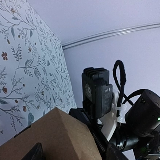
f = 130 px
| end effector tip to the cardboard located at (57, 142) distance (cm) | 1.6 |
